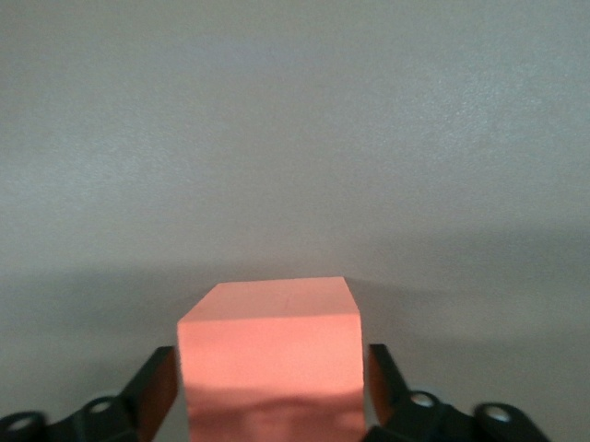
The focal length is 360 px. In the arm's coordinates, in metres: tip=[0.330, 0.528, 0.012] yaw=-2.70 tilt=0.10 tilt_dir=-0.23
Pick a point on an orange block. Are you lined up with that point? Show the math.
Orange block: pixel (267, 350)
Where the gripper would land: (273, 352)
Offset right in the picture ≈ 0.006 m
Offset up in the picture ≈ 0.022 m
Picture right, in the arm's axes = (cos(yaw), sin(yaw)) = (cos(-2.70), sin(-2.70)) = (-0.904, -0.427)
Picture up, in the arm's axes = (-sin(yaw), cos(yaw)) = (0.427, -0.904)
Move = offset right · picture right + offset up · picture up = 0.006 · (-0.904, -0.427) + 0.022 · (0.427, -0.904) = (0.004, -0.022) m
Goal = tip + move = (0.330, 0.528) + (0.004, -0.022) = (0.334, 0.506) m
Length of the move = √(0.004² + (-0.022)²) = 0.022 m
Lined up (within 0.02 m)? 0.022 ≥ 0.02, so no
